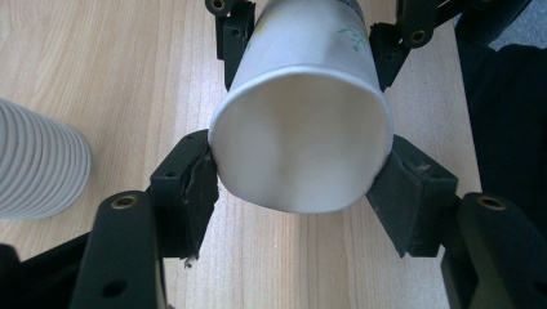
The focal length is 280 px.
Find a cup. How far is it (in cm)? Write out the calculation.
Location: (301, 131)
Edge pixels: (219, 106), (387, 106)
Apparent span = 387 - 219 = 168 px
Real span ≈ 4.7 cm
Distance from the camera = focal length × real span / apparent span = 280 × 4.7 / 168 = 7.8 cm
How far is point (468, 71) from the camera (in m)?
0.269
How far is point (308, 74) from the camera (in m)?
0.072
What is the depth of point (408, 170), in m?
0.076
